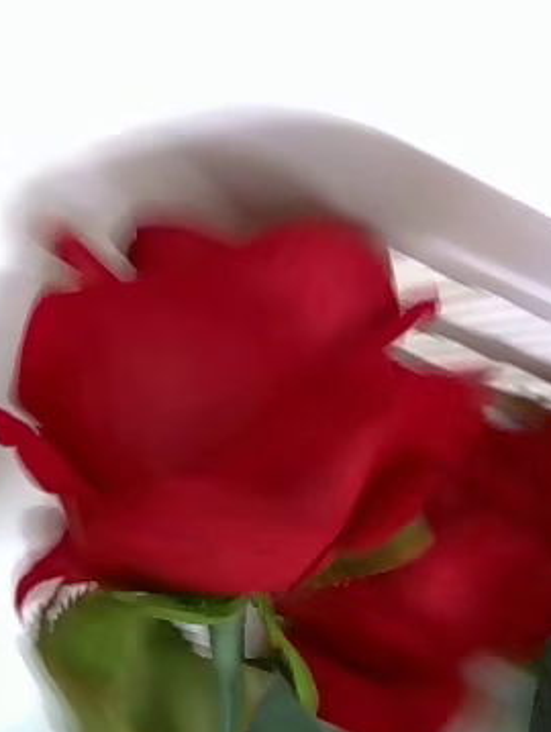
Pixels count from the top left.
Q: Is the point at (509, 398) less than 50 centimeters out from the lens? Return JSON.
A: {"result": true}
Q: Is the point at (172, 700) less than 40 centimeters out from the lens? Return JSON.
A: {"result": true}
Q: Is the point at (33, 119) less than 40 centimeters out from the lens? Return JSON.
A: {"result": true}
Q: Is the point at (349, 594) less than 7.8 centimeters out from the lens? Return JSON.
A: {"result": false}
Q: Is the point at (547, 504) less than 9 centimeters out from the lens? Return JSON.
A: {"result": false}
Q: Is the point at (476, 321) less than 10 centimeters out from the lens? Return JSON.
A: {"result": false}
